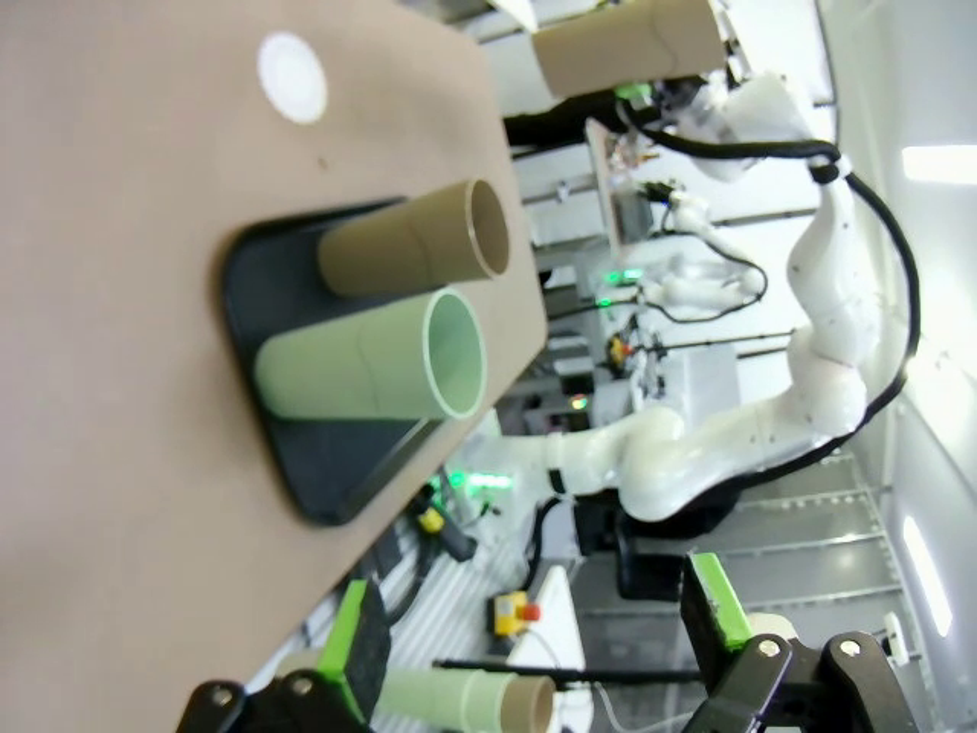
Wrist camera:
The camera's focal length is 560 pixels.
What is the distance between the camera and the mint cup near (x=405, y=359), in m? 0.330m.
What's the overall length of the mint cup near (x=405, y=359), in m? 0.170m.
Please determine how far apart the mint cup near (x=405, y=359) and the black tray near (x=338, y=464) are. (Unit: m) 0.197m.
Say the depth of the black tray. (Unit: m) 0.483m.
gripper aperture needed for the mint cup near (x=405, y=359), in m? 0.072m.
